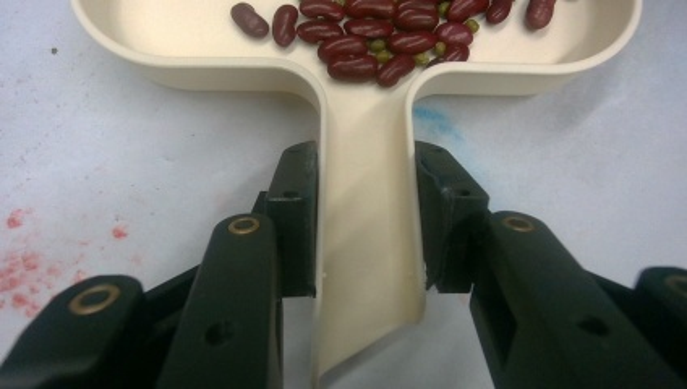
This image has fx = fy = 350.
distance camera to point [279, 242]: 73 mm
range delta point [46, 195] minus point [332, 355]: 20 mm
camera range to point [102, 324]: 47 mm
point [292, 250] camera range: 74 mm
